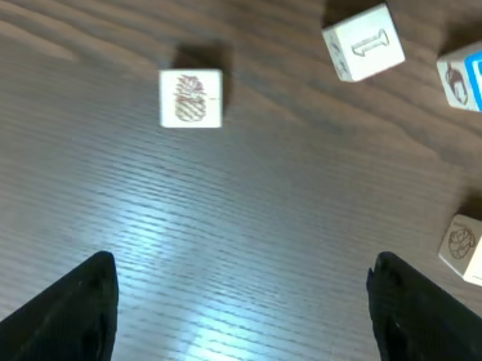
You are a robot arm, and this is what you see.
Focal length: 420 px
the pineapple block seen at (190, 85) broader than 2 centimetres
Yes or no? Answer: yes
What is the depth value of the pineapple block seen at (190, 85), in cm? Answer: 21.3 centimetres
